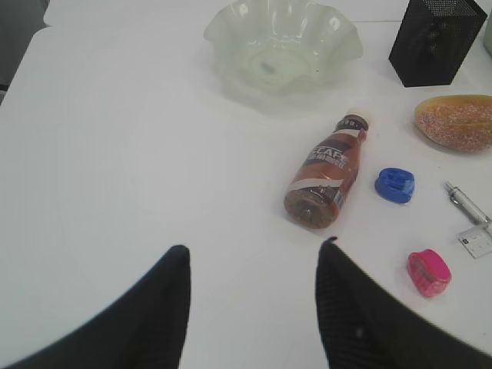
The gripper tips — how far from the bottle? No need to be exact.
25 centimeters
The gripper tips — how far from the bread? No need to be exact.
41 centimeters
